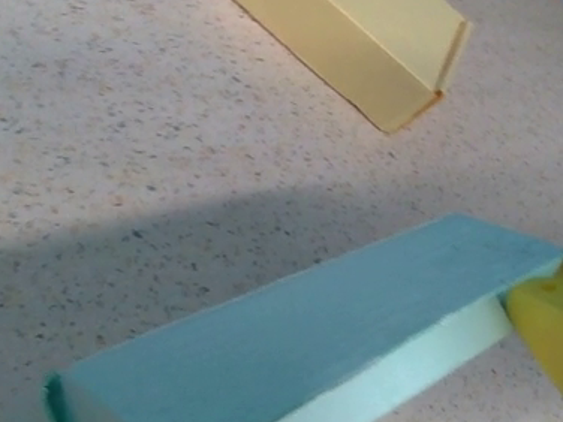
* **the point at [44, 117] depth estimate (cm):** 25.6
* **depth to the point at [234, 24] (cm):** 35.9
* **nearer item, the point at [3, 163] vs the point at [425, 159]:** point at [3, 163]
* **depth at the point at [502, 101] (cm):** 49.8
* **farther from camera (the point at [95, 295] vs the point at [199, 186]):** point at [199, 186]
